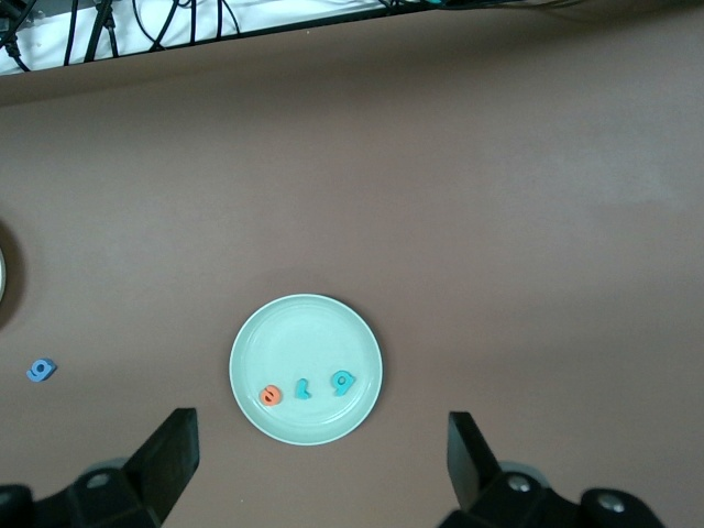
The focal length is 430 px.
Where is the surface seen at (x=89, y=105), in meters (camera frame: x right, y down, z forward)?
(-0.361, -0.219, 0.574)

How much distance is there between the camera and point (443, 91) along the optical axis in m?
0.561

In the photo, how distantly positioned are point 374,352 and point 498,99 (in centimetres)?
37.1

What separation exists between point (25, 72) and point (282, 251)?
0.428 meters

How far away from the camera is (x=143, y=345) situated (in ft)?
1.905

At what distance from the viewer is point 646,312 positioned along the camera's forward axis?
0.561 m

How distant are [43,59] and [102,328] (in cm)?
37.5

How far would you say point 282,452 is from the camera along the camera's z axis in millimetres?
580

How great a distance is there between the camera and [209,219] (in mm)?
573

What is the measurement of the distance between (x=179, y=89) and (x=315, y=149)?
20.0 cm

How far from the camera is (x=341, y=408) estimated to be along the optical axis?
0.570m

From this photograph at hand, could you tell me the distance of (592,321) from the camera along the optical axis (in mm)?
563

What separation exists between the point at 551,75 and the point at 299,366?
51.1 centimetres

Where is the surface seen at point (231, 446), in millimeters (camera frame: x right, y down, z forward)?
(-169, 248, 582)

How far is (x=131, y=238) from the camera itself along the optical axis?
57.7 centimetres

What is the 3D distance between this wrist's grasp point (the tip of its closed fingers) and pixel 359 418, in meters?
0.417

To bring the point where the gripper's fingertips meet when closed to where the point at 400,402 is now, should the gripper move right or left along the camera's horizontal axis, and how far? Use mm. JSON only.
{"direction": "right", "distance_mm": 73}

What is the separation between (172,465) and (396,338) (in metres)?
0.459

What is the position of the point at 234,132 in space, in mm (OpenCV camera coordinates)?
(-161, -179, 569)

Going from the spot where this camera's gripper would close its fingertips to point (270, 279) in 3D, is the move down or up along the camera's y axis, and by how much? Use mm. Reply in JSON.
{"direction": "up", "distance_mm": 41}

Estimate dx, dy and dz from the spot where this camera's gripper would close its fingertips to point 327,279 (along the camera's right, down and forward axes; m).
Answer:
(-0.026, -0.041, 0.408)

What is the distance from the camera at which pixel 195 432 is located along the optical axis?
149mm
